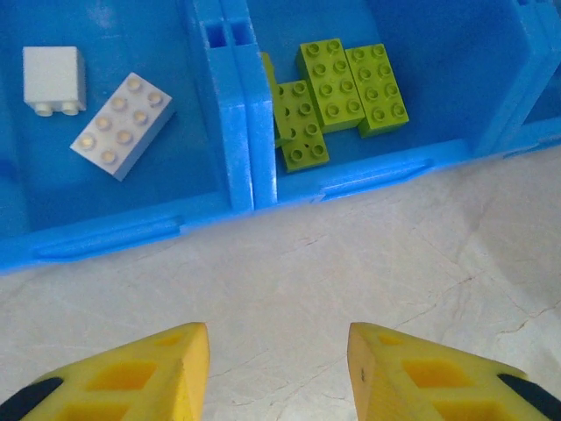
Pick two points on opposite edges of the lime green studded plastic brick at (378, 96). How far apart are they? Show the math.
True size ≈ 6.6 cm
Edge pixels: (370, 45), (385, 132)
Size in pixels = sqrt((385 - 370)^2 + (132 - 45)^2) = 88 px
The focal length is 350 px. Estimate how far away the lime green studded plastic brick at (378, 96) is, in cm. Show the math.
Distance = focal length * true size / size in pixels = 350 * 6.6 / 88 = 26.2 cm
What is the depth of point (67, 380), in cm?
6.2
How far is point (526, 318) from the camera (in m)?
0.26
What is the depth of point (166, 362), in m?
0.07
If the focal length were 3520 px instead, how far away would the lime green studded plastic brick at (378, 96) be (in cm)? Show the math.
Distance = focal length * true size / size in pixels = 3520 * 6.6 / 88 = 264.0 cm
